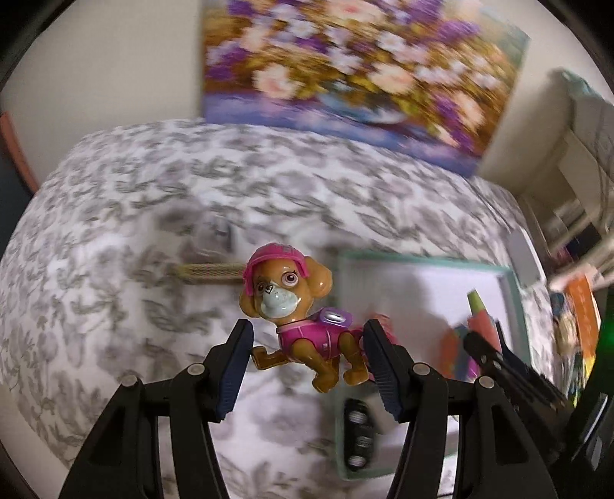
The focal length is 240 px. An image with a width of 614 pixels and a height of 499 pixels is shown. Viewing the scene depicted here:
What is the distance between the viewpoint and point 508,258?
12.49 inches

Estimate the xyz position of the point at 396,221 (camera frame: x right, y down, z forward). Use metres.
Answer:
(0.130, -0.061, 0.316)

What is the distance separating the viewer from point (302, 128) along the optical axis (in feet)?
1.307

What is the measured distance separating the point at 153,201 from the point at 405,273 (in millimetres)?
368

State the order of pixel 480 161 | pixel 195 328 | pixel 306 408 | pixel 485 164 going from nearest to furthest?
pixel 306 408
pixel 195 328
pixel 480 161
pixel 485 164

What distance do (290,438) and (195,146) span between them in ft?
1.505

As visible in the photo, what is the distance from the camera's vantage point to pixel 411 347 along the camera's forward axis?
0.230 meters

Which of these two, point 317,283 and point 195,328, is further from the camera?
point 195,328

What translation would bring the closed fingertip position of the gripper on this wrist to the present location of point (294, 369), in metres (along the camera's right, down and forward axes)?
(-0.011, 0.068, 0.083)

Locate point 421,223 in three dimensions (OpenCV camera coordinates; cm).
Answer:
(17.3, -5.9, 31.9)

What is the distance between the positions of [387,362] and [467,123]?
18.72 inches

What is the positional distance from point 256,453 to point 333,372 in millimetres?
156

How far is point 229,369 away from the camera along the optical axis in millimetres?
76

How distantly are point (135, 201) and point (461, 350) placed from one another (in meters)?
0.478

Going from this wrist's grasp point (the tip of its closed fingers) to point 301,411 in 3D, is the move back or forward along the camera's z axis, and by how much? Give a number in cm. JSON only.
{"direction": "forward", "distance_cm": 6.4}

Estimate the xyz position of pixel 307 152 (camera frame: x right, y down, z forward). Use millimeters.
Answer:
(3, -187, 366)

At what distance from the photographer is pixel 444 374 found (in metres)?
0.202

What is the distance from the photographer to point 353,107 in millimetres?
352

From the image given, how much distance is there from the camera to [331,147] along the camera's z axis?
38.1 cm

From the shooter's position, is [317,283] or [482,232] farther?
[482,232]

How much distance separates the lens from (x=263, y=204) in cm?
30.4

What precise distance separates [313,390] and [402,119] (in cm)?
44.6

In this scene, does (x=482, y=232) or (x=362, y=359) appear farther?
(x=482, y=232)

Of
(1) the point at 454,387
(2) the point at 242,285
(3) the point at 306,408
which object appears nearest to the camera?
(1) the point at 454,387

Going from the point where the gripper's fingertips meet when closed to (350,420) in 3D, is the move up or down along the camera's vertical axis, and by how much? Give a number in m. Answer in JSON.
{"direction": "down", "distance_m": 0.099}

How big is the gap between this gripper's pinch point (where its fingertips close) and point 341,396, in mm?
123

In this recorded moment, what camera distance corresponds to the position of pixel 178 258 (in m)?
0.255
